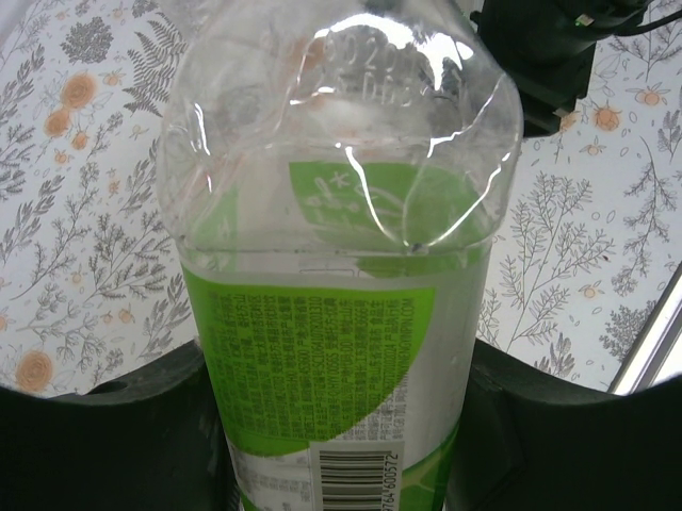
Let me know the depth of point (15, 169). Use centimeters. 44.3
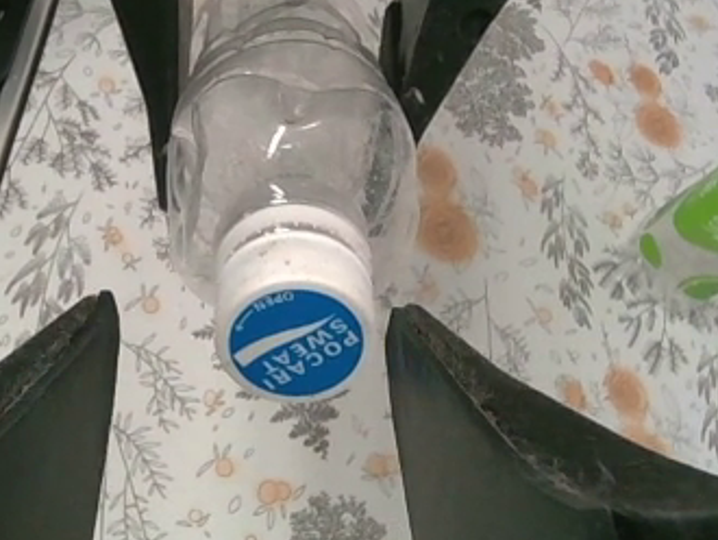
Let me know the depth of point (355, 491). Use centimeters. 43.5
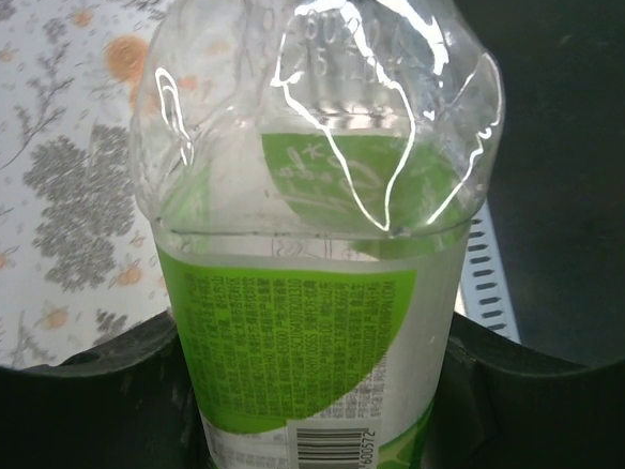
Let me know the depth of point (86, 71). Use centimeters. 33.4
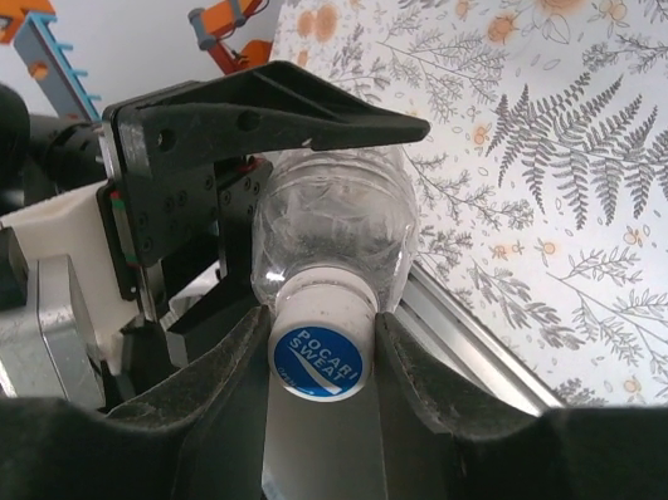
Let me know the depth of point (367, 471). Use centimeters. 56.3
